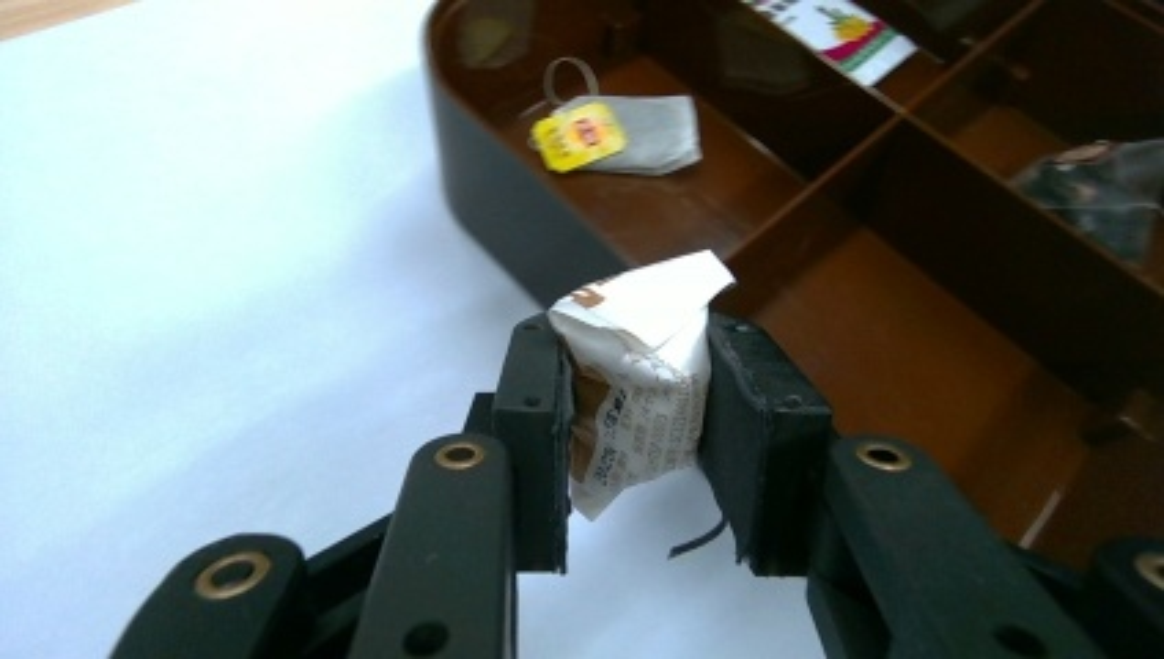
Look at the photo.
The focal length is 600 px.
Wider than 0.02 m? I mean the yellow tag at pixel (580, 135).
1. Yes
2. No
1
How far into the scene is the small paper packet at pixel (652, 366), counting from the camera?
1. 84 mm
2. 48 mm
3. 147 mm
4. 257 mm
1
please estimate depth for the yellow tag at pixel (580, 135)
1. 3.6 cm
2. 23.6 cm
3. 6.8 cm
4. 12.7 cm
2
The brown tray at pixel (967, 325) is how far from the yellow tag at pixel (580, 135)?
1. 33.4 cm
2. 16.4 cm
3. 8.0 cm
2
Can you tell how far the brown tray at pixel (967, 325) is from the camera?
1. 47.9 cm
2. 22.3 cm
2
